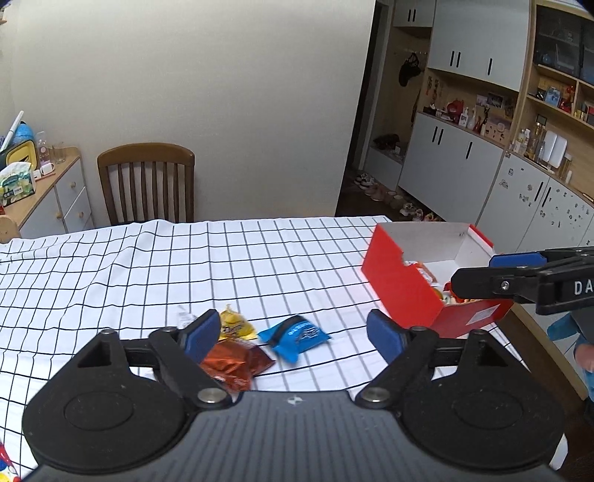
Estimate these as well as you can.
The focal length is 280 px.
Prompt: The blue packet at (293, 335) width in centimetres? Round it. Reply in plain English.
Response: Looks like 6 centimetres.

Prompt: The blue packet at (293, 335) from the red box at (444, 246), distance in centimetres? Round it. Reply in plain English.
Response: My estimate is 42 centimetres.

